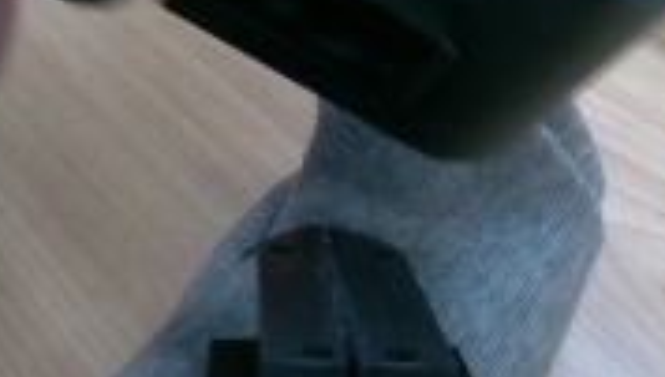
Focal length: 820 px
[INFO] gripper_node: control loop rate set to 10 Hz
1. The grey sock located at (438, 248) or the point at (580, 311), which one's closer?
The grey sock located at (438, 248)
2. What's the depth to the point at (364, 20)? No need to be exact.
7 cm
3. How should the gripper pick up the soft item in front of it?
Pinch a fold and lift gently
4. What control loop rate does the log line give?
The log line gives a control loop rate of 10 Hz.
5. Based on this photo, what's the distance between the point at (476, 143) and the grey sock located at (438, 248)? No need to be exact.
4 cm
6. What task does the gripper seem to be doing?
It seems to be reaching for a piece of grey fabric to pick it up.
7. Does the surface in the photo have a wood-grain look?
Yes, it has a light wood-grain look.
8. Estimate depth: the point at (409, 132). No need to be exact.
8 cm
